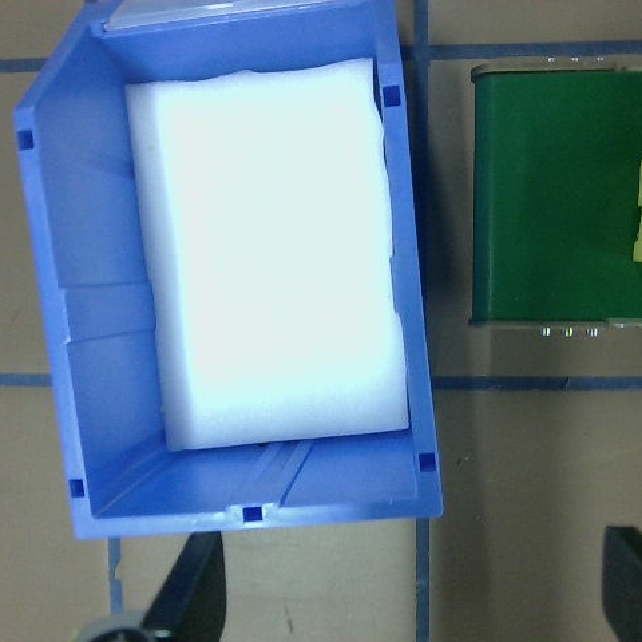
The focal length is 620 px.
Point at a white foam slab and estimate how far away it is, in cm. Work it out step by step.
Pixel: (264, 190)
Edge pixels: (250, 73), (289, 440)
Size in pixels = √((289 - 250)² + (440 - 73)²) = 369 px
True size ≈ 25.1 cm
Depth = focal length × true size / size in pixels = 620 × 25.1 / 369 = 42.2 cm
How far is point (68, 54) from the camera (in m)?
0.361
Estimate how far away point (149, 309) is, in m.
0.426
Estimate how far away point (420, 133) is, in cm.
44.2
